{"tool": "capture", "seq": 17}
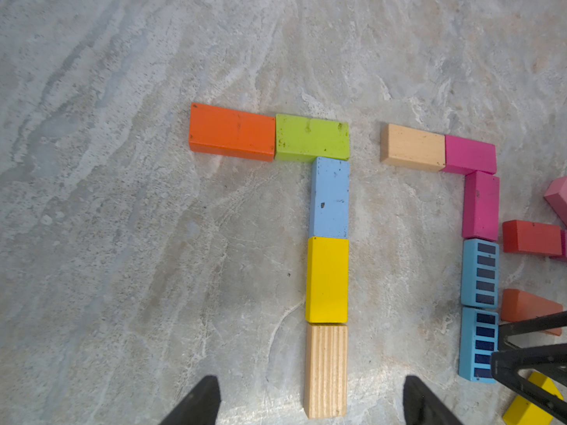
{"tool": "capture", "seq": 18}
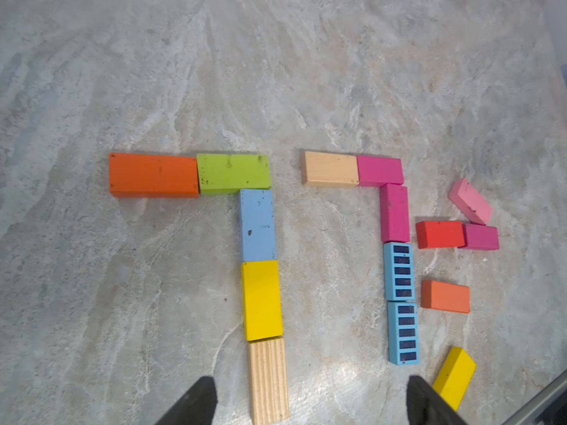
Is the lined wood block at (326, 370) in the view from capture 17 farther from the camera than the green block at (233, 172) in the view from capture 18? No
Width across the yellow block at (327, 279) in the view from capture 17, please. 0.032 m
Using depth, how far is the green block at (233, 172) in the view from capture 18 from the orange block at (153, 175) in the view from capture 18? 0.061 m
